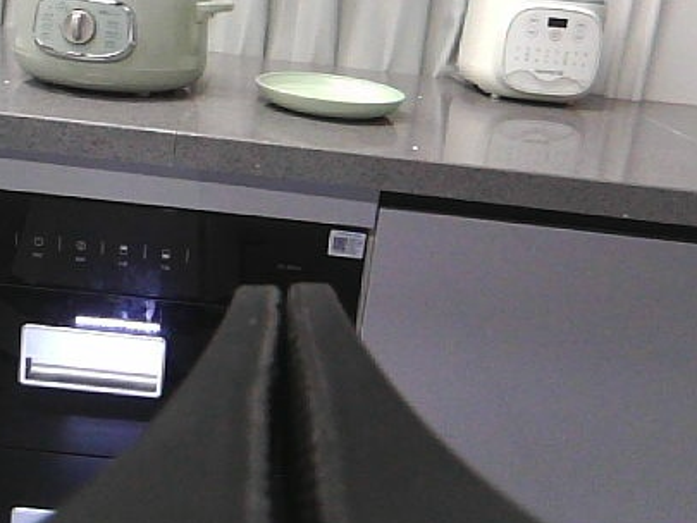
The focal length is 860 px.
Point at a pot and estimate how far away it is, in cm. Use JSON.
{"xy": [86, 33], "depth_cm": 98.6}
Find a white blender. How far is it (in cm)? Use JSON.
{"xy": [530, 42], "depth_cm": 130.7}
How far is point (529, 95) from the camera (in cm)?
133.2
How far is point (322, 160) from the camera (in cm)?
91.3
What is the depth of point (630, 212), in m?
0.92
